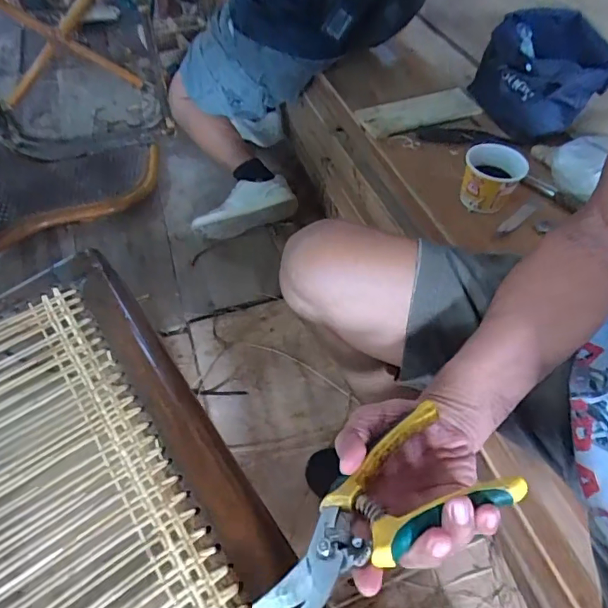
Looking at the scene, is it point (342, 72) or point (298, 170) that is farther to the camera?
point (298, 170)

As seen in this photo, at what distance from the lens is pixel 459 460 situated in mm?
379

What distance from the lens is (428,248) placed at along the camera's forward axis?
48.5 cm

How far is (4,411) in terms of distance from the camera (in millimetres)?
435

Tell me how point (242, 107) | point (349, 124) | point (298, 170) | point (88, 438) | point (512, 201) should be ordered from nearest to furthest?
point (88, 438) < point (512, 201) < point (349, 124) < point (242, 107) < point (298, 170)

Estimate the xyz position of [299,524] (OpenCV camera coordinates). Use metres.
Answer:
(-0.008, 0.362, 0.795)

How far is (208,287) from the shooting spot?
1.014 m

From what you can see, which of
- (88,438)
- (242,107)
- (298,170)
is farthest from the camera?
(298,170)

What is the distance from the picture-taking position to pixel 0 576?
0.363 m

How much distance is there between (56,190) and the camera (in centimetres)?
119.2

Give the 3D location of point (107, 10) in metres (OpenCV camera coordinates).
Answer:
(-0.780, -1.163, 1.785)

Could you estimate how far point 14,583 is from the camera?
361 mm

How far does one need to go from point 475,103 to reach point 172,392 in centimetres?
80.8

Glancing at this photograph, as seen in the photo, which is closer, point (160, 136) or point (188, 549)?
point (188, 549)

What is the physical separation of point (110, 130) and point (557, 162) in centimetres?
119.2

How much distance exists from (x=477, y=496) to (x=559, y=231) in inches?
9.57

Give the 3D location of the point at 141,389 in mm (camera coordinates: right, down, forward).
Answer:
(-153, 80, 447)

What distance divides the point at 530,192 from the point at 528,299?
438 mm

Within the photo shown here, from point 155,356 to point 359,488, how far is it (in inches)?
9.34

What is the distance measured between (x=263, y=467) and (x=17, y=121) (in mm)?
1276

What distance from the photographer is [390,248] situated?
0.488 m

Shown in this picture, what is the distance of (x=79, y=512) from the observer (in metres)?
0.386

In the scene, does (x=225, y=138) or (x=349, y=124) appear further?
(x=225, y=138)
